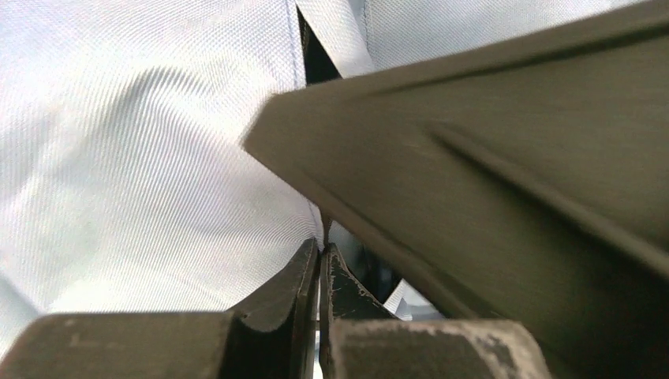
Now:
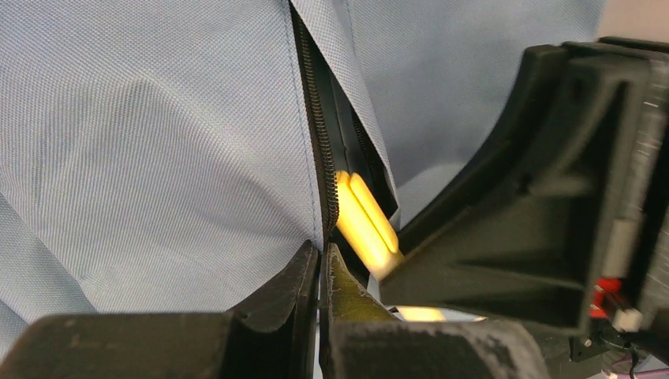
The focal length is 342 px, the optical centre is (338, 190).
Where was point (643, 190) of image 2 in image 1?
out of view
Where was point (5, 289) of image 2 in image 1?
out of view
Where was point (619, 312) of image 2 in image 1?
out of view
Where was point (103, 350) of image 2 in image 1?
on the gripper
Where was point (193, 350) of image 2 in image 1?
on the gripper
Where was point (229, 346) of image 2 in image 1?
on the gripper
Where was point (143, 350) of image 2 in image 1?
on the gripper
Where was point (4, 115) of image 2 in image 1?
out of view
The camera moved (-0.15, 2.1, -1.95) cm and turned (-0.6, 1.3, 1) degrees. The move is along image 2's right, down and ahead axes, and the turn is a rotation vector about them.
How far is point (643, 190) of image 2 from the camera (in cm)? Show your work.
Match in image 1: out of view, so can't triangulate
Depth by eye ≈ 10.6 cm
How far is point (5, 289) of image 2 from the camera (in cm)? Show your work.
Match in image 1: out of view, so can't triangulate
Depth by eye ≈ 17.8 cm
